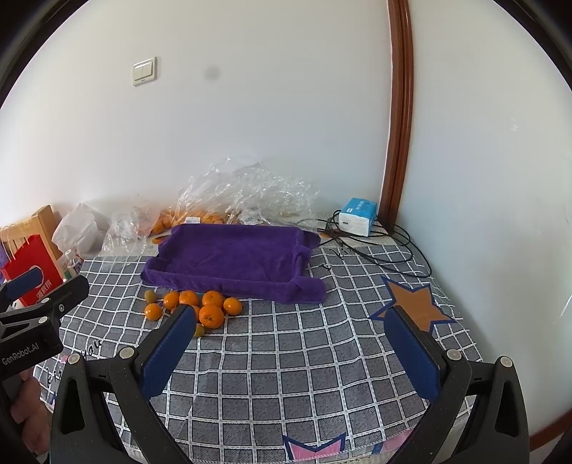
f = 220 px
**Question:** Would you say pixel <437, 144> or pixel <337, 118> is farther from the camera?
**Answer:** pixel <337, 118>

**Question:** Would you say pixel <399, 197> or pixel <217, 240> is farther from the camera?
**Answer:** pixel <399, 197>

**Question:** Would you say pixel <389, 240> or pixel <453, 296> is farther from the camera?
**Answer:** pixel <389, 240>

**Question:** What depth does the camera see pixel <431, 184> at? (Unit: inches) Just the number.
**Answer:** 19.9

**Question:** Not the pixel distance, the real one: how far is pixel <337, 118> from pixel <399, 197>? (Unit: inches) Just the number.
**Answer:** 13.1

**Question:** Taking depth into account, what's the distance between pixel <389, 240> and pixel <437, 144>? (Unit: inches) Just the number.
**Answer:** 12.1

